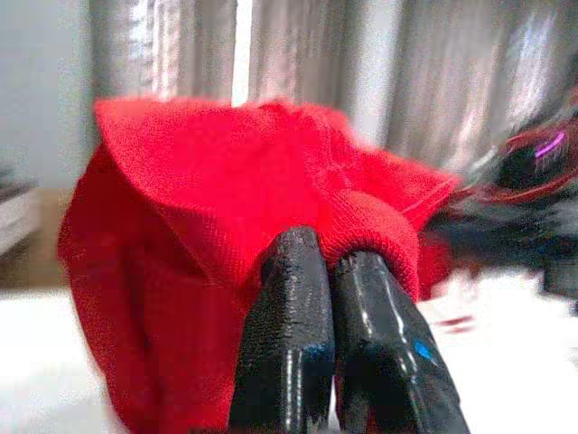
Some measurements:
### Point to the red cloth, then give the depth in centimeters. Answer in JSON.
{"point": [218, 180], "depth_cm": 11.3}

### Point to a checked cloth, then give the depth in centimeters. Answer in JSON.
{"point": null, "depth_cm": null}

